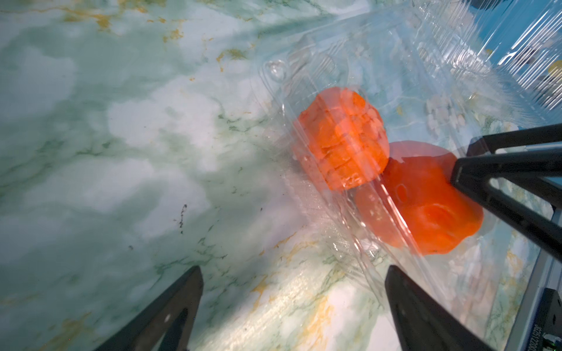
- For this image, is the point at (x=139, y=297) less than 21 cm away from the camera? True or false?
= true
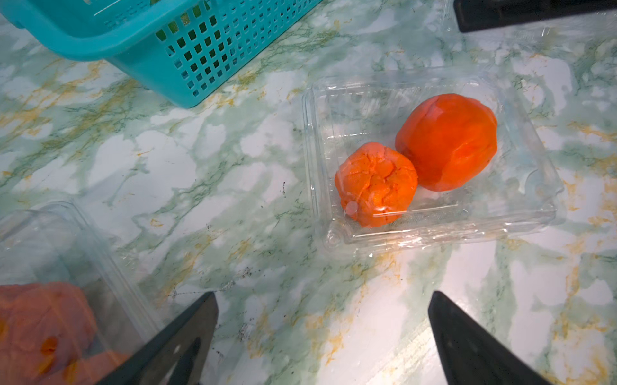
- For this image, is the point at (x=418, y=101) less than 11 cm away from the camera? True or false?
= false
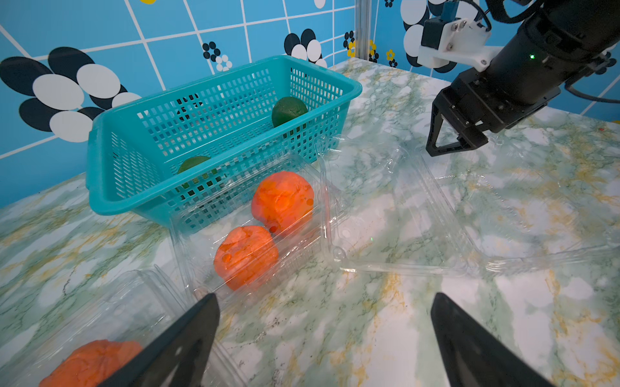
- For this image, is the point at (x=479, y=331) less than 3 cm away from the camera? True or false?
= false
